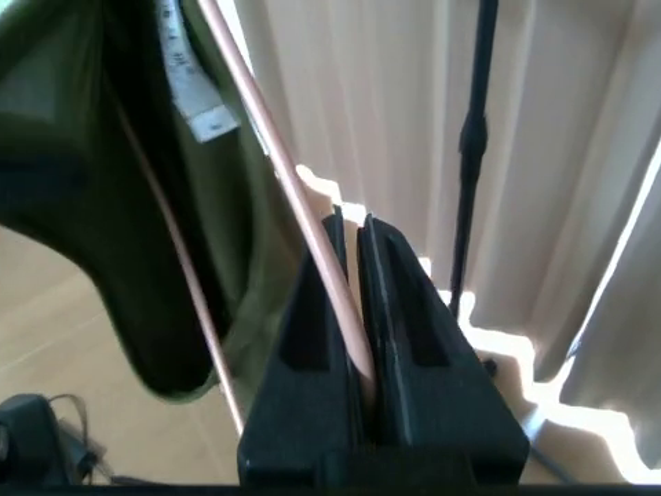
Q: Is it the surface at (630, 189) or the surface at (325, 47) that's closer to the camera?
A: The surface at (630, 189).
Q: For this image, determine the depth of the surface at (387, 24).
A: Approx. 825 mm.
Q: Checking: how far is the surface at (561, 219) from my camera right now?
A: Approx. 791 mm.
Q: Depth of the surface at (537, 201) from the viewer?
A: Approx. 812 mm.
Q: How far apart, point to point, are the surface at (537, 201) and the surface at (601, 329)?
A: Approx. 308 mm.
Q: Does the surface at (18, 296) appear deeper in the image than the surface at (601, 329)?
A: Yes.
